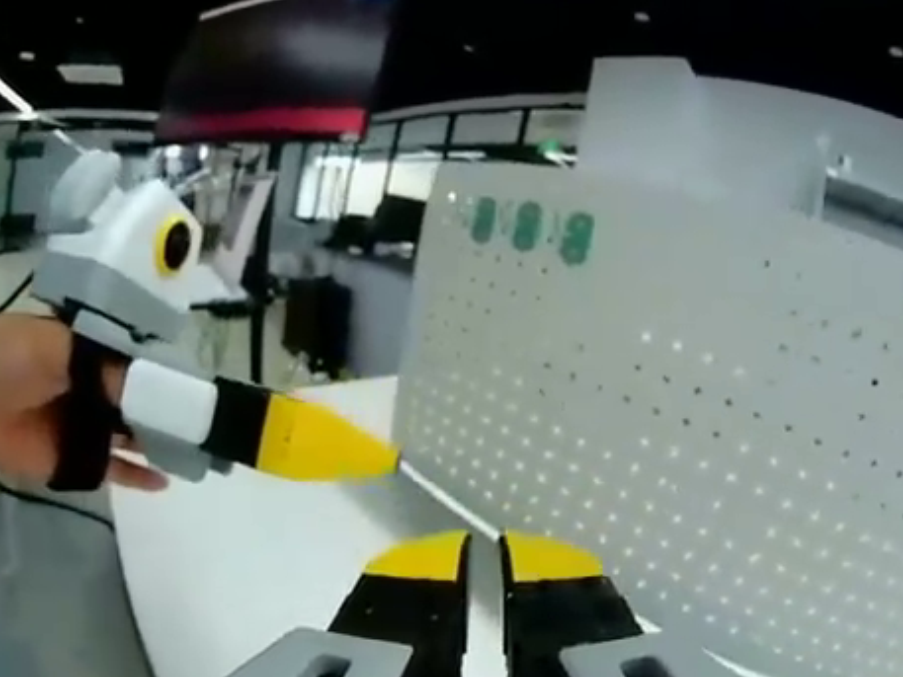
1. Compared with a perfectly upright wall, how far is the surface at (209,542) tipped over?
90 deg
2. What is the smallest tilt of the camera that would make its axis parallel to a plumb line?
75 deg
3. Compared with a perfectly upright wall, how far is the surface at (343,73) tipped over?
1 deg
